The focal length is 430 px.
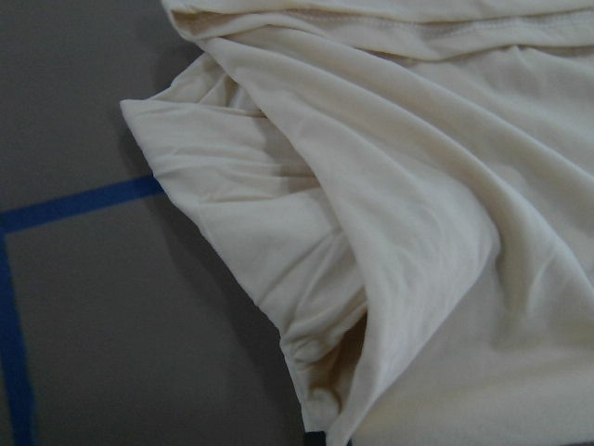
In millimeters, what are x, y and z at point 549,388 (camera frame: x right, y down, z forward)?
(112, 72, 191)

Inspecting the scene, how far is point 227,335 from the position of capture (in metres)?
0.190

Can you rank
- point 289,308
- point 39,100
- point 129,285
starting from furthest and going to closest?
point 39,100 > point 129,285 > point 289,308

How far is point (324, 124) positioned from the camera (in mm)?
199

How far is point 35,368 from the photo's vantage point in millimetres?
182

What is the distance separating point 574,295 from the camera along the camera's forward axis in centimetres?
19.6

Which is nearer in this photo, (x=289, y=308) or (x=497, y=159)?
(x=289, y=308)

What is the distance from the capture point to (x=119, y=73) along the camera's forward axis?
226mm

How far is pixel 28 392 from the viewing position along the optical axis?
0.179m

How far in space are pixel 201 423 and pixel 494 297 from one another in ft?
0.460

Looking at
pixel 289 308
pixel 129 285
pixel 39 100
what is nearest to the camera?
pixel 289 308

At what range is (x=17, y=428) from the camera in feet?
0.575

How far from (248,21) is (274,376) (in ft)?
0.563

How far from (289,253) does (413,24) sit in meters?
0.146

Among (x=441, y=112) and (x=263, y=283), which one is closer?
(x=263, y=283)

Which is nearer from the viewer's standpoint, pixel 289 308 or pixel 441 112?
pixel 289 308

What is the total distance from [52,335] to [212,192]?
92mm

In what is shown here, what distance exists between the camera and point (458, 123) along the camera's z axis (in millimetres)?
209

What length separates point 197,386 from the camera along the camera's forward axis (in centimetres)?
18.4

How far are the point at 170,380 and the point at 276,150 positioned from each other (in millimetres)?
112

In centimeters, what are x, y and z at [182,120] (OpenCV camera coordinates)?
(-5.5, -5.0, 20.7)

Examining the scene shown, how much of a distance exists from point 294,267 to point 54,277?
10.9 centimetres

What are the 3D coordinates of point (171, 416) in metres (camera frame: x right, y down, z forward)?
(-0.053, 0.080, 0.180)
